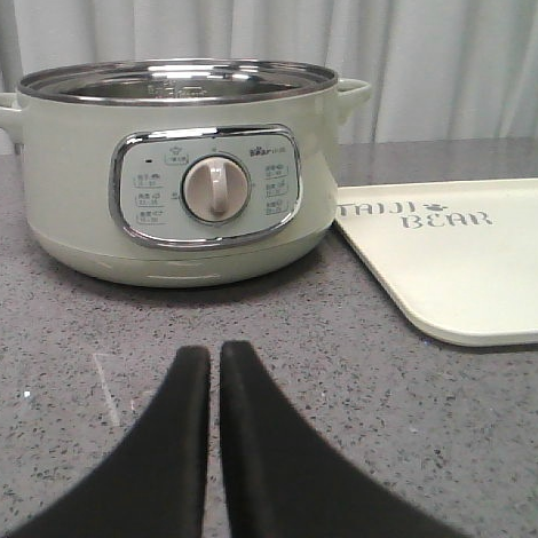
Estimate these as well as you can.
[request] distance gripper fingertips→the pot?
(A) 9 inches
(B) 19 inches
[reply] A
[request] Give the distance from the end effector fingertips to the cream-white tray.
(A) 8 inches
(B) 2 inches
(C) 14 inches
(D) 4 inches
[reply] C
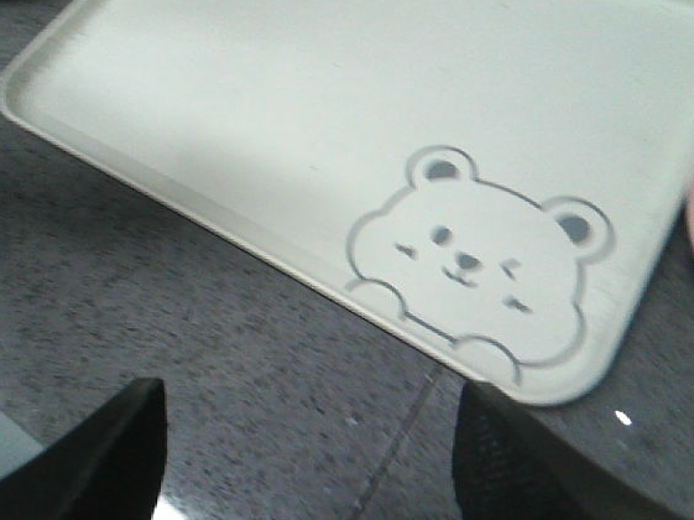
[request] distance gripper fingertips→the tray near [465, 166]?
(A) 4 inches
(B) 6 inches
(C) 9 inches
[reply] C
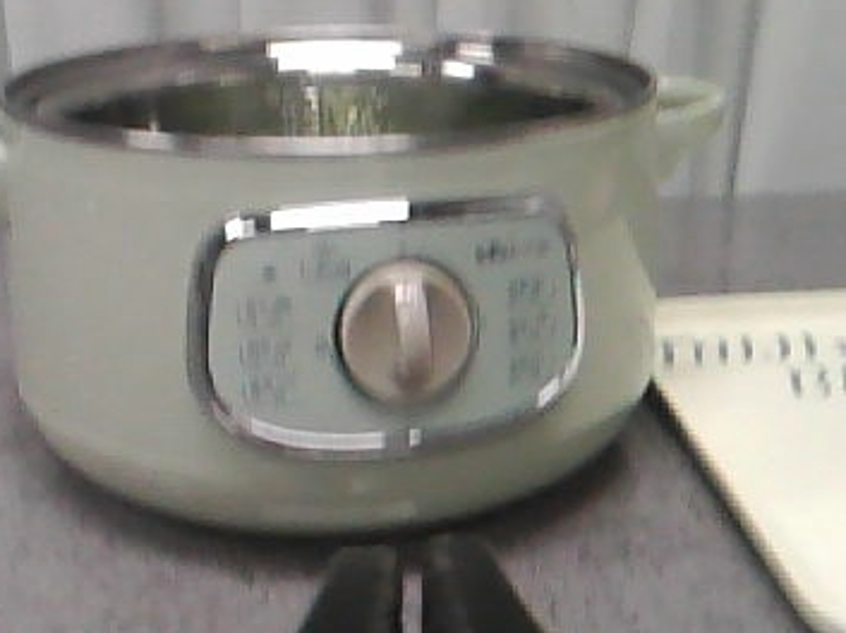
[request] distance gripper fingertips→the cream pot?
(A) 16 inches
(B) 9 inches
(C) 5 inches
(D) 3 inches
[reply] B
